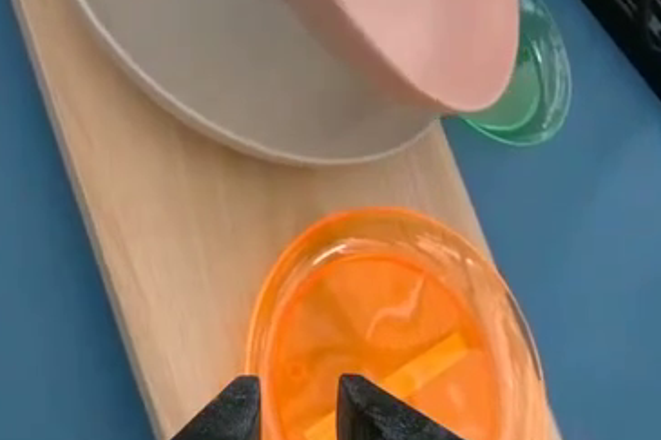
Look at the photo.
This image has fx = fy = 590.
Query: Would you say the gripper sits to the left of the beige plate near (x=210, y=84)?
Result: no
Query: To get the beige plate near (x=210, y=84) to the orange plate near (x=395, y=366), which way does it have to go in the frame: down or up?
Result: down
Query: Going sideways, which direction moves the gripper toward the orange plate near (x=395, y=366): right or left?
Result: right
